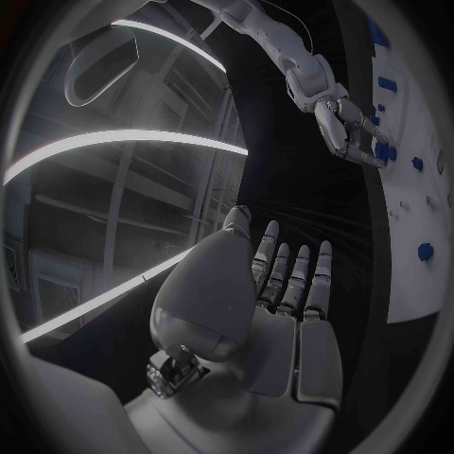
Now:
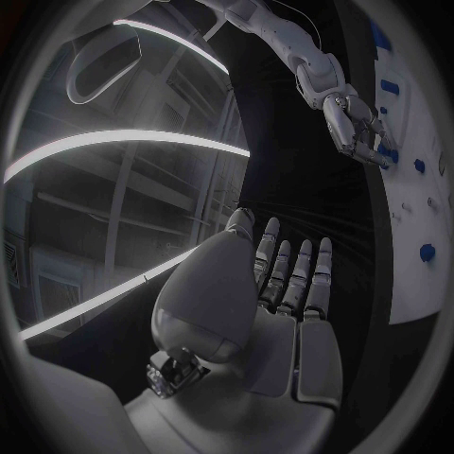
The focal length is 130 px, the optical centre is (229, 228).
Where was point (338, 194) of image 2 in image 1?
[336, 192]
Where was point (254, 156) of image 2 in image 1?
[252, 154]
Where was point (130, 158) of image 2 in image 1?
[128, 158]
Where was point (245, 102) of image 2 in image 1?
[243, 101]
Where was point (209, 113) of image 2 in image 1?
[207, 111]
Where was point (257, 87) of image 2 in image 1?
[255, 85]
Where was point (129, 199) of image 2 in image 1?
[127, 199]
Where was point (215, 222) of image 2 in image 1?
[213, 221]
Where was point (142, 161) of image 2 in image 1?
[140, 161]
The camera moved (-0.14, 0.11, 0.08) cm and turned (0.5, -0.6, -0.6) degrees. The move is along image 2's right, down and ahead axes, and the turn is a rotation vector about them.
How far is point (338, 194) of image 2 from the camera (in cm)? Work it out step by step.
In image 1: (336, 192)
Lens distortion: too large to triangulate
Depth: about 89.3 cm
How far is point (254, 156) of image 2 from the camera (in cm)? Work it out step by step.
In image 1: (252, 154)
Lens distortion: too large to triangulate
Depth: about 168.4 cm
